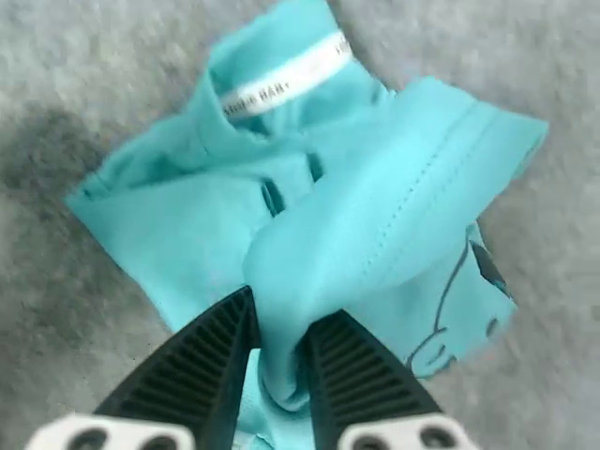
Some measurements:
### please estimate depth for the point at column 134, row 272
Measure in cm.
17.0 cm.

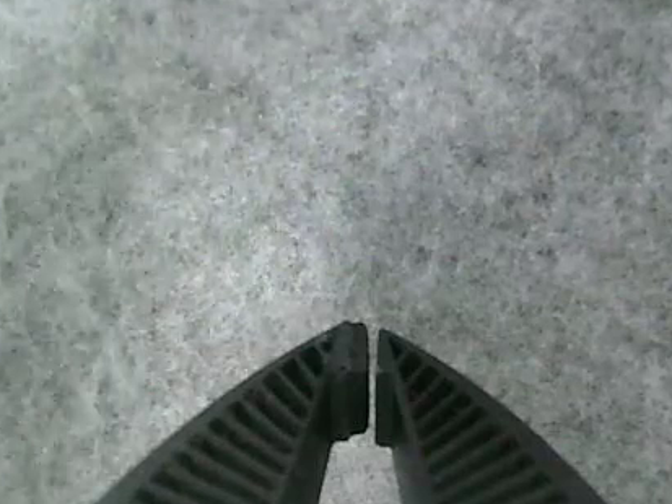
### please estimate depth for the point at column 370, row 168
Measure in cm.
13.3 cm.

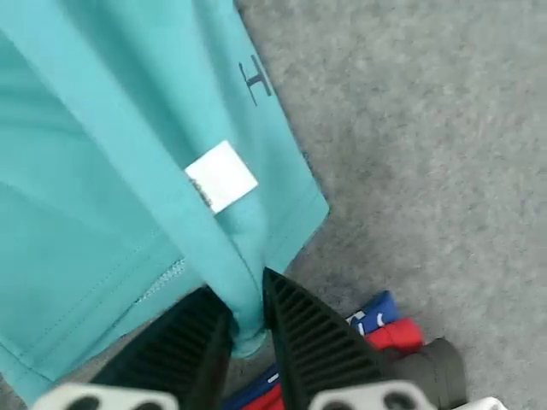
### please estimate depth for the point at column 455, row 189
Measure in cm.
25.3 cm.

